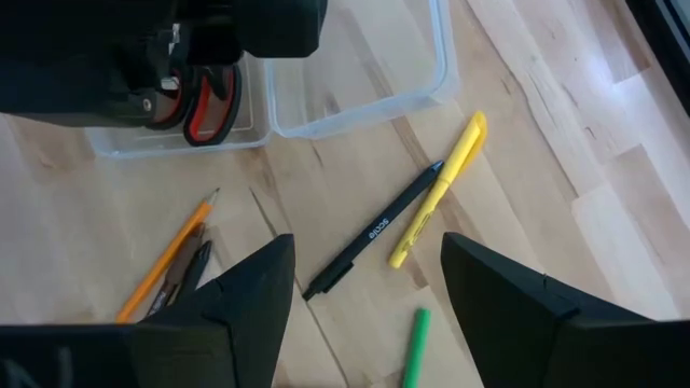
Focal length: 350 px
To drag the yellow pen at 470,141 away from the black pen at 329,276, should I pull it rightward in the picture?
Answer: Yes
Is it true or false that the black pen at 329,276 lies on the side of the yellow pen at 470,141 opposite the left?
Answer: False
